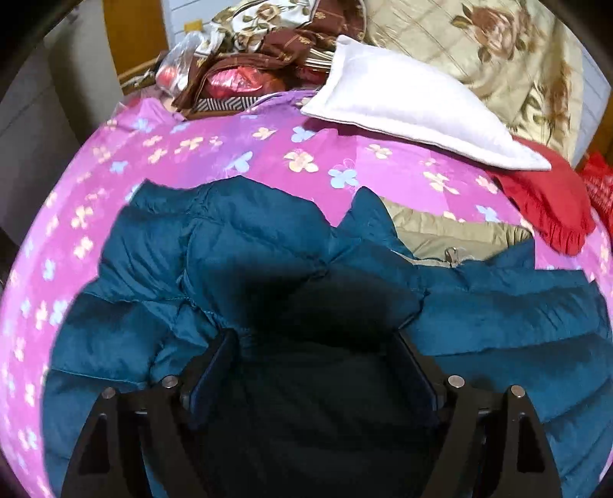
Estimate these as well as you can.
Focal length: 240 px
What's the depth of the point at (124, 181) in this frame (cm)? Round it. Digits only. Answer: 26
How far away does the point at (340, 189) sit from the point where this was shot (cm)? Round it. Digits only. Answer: 24
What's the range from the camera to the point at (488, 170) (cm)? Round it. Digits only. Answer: 28
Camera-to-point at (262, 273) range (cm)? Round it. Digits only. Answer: 11
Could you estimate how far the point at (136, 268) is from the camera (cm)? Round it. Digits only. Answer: 10
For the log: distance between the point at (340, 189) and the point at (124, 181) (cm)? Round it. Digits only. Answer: 32
